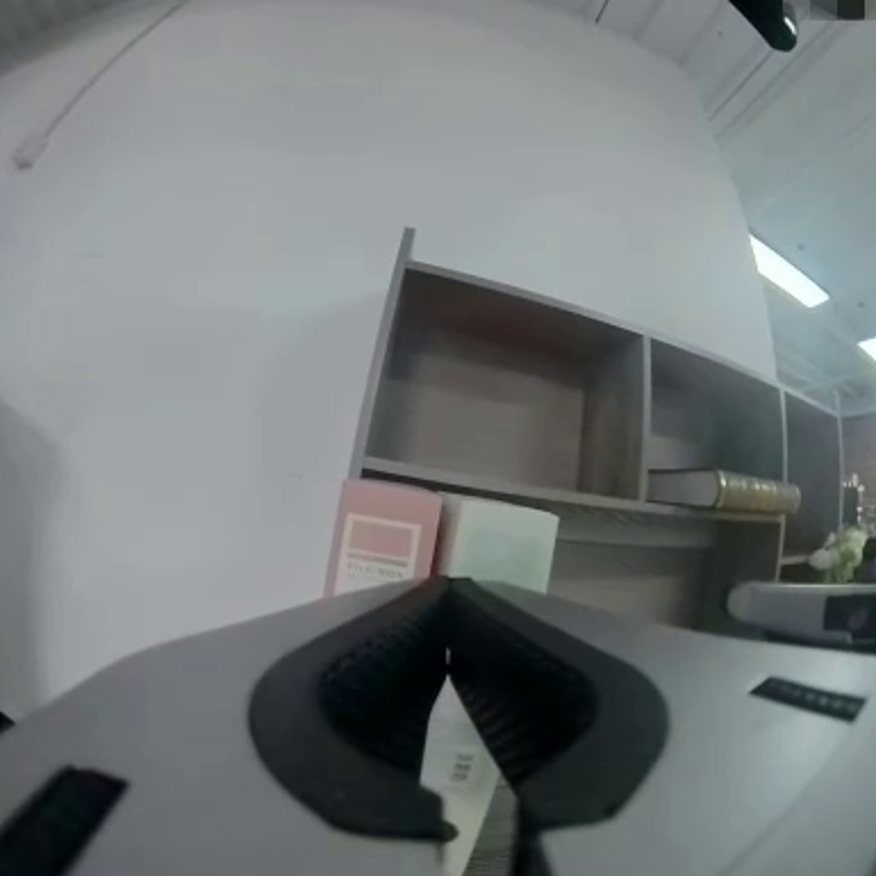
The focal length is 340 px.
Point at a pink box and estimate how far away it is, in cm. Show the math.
Location: (387, 524)
Edge pixels: (335, 535), (432, 551)
Apparent size = √((432 - 335)² + (551 - 535)²) = 98 px
Actual size ≈ 5.4 cm
Depth = focal length · actual size / apparent size = 340 · 5.4 / 98 = 18.7 cm
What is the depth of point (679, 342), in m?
0.396
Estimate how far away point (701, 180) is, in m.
0.704
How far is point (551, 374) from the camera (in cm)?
49.9
